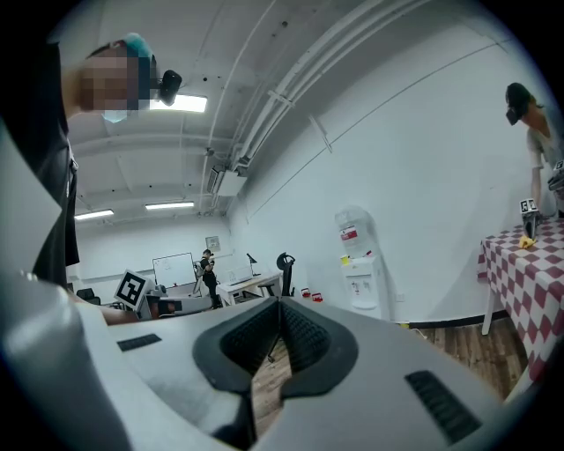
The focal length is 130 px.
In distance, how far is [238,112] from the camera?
6.043 feet

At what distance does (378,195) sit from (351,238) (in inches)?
18.96

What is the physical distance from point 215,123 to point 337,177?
235.9 centimetres

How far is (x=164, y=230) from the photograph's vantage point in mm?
3360

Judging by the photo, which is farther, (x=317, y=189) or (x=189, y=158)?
(x=189, y=158)

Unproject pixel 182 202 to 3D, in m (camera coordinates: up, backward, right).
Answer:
(0.684, -2.791, -2.426)

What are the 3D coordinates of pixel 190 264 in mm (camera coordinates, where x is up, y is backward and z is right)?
(-1015, -3381, -2656)

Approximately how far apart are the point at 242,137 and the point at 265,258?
7.866 ft

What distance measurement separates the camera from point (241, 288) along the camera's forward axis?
186.7 centimetres

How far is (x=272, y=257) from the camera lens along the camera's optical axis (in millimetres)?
2610

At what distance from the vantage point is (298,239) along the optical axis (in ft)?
6.493

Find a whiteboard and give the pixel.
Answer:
(174, 269)

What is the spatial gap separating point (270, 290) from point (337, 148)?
196.2 centimetres

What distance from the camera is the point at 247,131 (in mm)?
1895

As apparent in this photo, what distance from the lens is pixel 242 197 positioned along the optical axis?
11.329ft

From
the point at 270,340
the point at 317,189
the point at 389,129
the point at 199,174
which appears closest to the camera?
the point at 270,340

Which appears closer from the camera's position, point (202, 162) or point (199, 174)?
point (202, 162)

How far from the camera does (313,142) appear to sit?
152.5 cm
